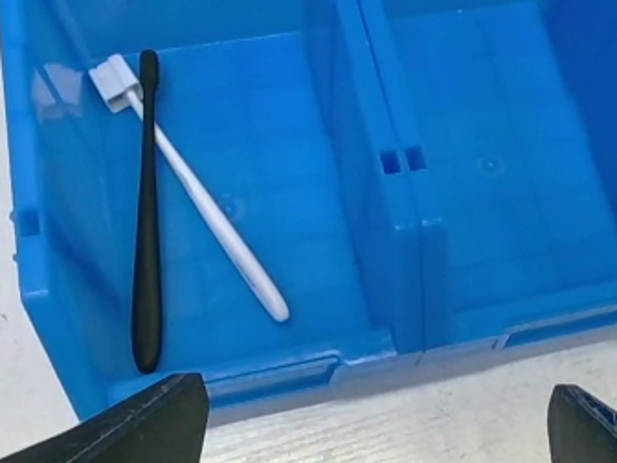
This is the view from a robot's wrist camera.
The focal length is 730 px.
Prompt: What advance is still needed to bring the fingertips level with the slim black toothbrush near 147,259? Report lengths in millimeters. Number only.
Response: 175

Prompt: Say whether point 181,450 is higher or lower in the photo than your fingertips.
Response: lower

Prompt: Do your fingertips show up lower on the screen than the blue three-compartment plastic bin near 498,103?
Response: yes

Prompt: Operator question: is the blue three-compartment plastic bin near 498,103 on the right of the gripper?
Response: yes

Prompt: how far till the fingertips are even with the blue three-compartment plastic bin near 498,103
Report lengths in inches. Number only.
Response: 11.5

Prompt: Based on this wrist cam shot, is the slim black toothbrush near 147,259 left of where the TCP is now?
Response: yes

